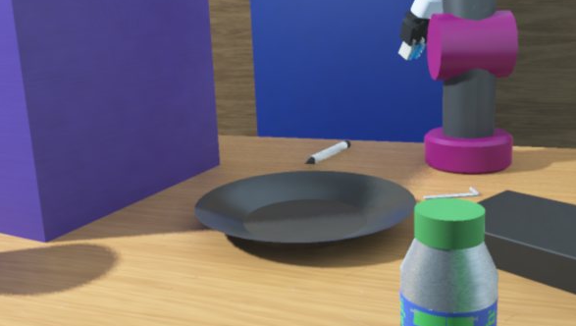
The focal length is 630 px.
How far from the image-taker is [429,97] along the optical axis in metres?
2.174

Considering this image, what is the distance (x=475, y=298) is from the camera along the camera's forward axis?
0.881 ft

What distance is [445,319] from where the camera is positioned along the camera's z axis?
0.889 feet

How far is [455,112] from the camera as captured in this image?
66.5cm

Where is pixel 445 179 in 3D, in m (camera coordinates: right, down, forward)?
(0.162, 0.016, 0.648)

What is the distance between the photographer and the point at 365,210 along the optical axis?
0.552 m

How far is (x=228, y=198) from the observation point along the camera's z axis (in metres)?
0.570

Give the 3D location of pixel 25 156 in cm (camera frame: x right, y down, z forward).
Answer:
(-21.5, -0.5, 50.7)

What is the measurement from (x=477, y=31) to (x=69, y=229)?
434mm

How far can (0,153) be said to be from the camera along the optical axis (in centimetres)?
52.1

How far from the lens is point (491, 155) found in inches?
25.63

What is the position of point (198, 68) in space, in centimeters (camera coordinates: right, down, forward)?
(-9.9, -10.5, 68.8)

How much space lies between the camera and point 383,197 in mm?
558
